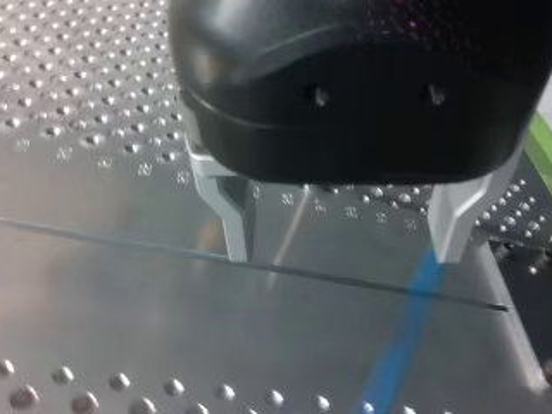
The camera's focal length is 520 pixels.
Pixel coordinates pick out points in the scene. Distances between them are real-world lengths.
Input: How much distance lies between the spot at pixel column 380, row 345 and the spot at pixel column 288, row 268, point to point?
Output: 5.9 cm
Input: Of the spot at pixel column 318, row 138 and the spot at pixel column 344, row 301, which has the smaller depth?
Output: the spot at pixel column 318, row 138
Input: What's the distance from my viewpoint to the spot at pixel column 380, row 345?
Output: 24.5 cm
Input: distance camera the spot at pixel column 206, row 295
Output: 23.8 cm
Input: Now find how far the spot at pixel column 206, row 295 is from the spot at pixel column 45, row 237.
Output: 7.4 cm
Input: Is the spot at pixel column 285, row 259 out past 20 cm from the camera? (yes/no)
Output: yes
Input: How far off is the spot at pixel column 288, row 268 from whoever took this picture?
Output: 26.4 cm
